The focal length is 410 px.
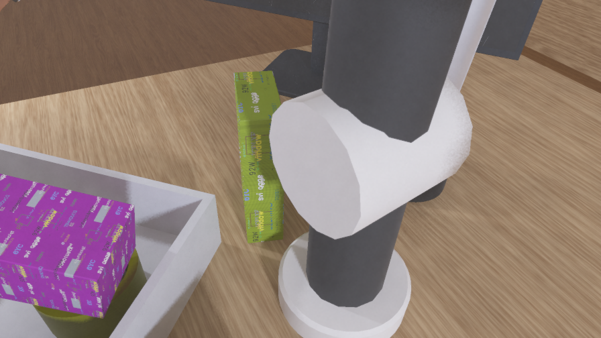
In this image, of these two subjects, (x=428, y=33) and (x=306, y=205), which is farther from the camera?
(x=306, y=205)

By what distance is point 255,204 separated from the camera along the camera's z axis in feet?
1.431

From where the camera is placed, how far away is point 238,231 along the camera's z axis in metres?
0.488

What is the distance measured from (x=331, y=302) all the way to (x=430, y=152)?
0.183 meters

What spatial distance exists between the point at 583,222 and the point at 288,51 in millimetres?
583

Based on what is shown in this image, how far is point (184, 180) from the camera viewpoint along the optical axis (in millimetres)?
552

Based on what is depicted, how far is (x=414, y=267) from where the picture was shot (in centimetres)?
45.8

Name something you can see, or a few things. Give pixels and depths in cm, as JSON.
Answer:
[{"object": "box", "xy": [258, 155], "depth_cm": 39.4}]

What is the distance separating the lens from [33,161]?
46.5 cm

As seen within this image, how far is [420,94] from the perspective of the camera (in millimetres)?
235

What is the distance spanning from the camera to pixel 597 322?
41.6 cm

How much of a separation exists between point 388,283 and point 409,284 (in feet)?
0.071

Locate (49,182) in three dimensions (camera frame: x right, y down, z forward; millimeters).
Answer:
(-291, 15, 482)

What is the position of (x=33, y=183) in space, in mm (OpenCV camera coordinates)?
(-218, 12, 339)

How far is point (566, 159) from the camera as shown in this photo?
0.619 m

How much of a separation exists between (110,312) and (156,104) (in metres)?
0.409

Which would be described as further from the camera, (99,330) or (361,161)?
(99,330)
